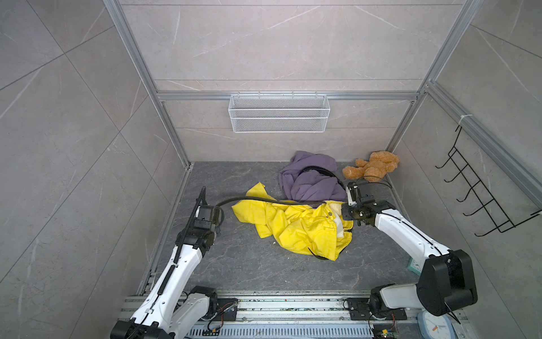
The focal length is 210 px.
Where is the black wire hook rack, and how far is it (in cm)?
(457, 160), 78.6 cm
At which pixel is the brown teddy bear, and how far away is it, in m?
(380, 163), 1.109 m
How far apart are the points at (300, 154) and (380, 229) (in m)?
0.688
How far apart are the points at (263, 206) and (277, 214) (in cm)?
8.8
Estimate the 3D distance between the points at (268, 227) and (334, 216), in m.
0.289
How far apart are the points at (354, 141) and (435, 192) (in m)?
0.453
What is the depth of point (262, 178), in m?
1.157
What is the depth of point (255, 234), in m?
0.942
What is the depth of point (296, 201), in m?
0.966
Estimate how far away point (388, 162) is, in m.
1.111
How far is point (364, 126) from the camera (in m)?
1.078
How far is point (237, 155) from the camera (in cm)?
124.5
